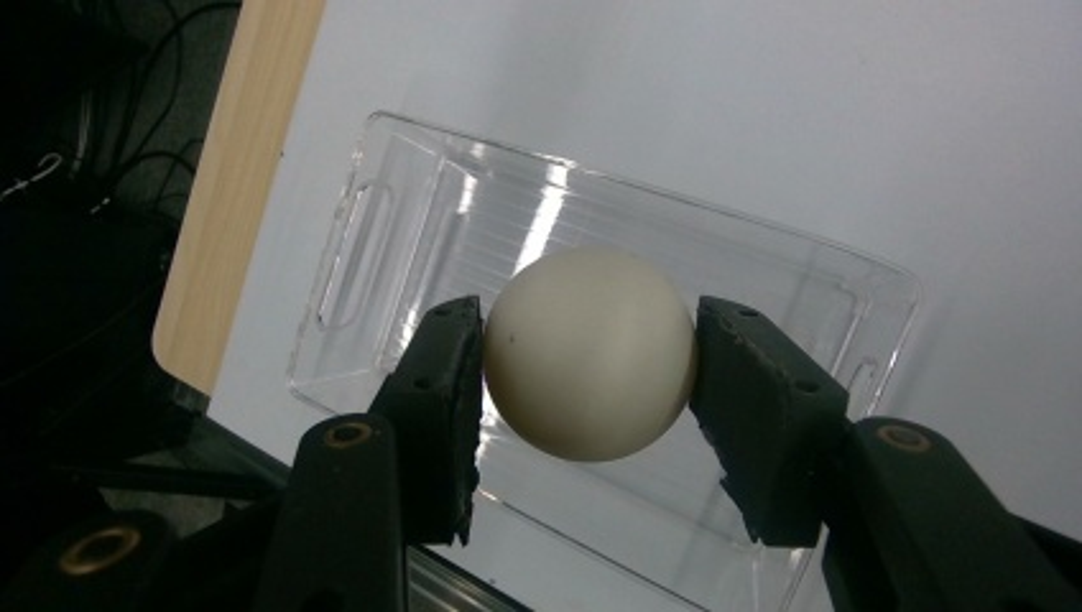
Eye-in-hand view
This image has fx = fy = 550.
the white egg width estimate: 0.037 metres
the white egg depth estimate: 0.093 metres
